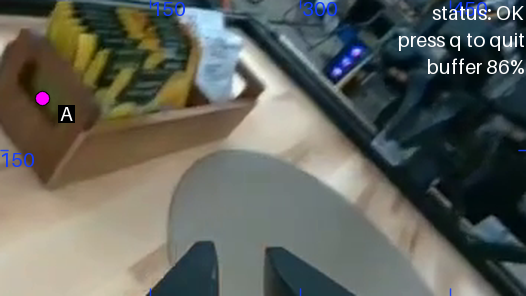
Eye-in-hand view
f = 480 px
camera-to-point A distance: 26.9 cm.
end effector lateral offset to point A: 10.1 cm to the left.
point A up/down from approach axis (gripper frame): 0.7 cm up.
